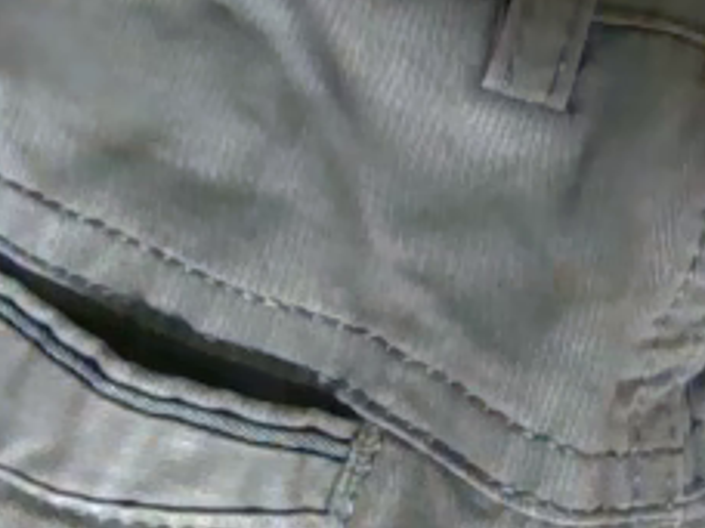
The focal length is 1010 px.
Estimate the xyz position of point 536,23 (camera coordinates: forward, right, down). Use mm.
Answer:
(148, 27, -36)

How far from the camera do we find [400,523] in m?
0.188

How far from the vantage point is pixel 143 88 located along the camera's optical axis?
160mm

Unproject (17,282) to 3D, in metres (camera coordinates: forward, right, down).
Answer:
(0.176, -0.059, 0.003)

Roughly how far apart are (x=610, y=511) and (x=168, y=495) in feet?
0.263

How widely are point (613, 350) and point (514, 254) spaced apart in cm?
2.4

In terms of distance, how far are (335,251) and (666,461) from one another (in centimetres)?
7.0

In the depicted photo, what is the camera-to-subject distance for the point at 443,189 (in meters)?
0.161

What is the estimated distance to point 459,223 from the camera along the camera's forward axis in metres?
0.163

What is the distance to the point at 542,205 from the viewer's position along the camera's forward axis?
0.525 ft

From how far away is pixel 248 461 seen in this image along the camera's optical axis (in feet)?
0.596

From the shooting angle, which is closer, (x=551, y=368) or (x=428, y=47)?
(x=428, y=47)

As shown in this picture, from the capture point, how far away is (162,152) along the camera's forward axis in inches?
6.49

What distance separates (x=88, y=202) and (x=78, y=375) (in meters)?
0.031

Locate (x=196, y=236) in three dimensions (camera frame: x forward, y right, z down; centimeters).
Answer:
(17.1, -2.7, -0.5)

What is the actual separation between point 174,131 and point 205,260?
0.024 m

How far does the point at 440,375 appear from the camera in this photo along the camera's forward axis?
6.94 inches

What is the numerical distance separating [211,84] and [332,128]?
0.020 metres

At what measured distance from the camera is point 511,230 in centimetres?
16.3
